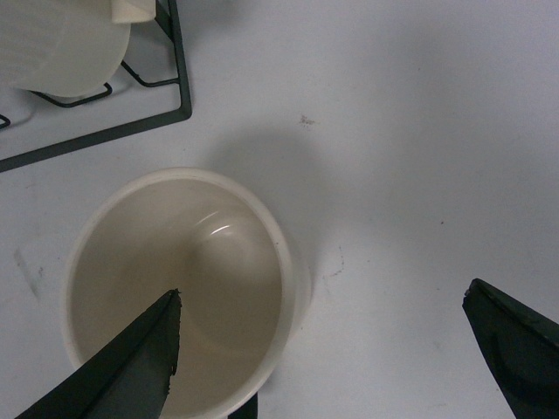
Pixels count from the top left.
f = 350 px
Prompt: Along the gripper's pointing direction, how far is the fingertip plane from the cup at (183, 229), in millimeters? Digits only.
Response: 104

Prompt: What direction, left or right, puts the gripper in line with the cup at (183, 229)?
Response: left

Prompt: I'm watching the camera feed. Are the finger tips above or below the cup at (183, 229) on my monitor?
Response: below

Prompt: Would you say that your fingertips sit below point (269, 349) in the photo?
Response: no

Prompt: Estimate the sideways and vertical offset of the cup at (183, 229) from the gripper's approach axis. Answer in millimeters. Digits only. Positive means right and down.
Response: (-67, 45)

